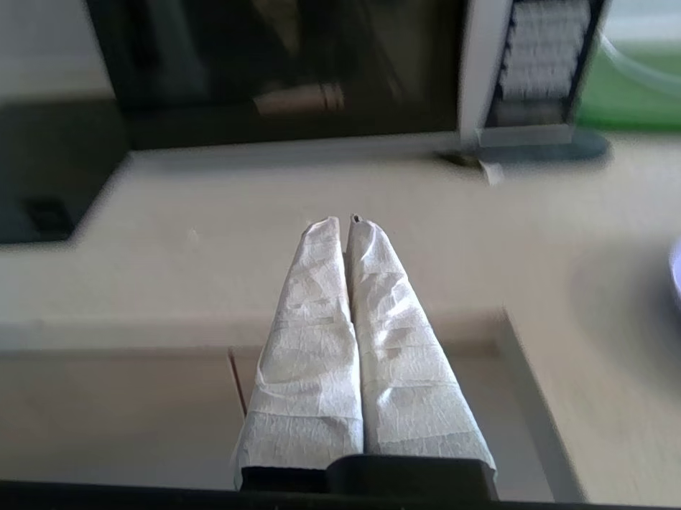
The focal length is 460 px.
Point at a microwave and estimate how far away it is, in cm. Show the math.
Location: (449, 74)
Endpoints: (109, 76), (582, 76)
Size in pixels = 582 - 109 = 473 px
Real size ≈ 47.6 cm
Distance from the camera = focal length * real size / size in pixels = 460 * 47.6 / 473 = 46.3 cm
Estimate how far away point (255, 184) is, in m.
0.517
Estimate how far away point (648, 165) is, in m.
0.497
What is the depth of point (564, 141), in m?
0.502
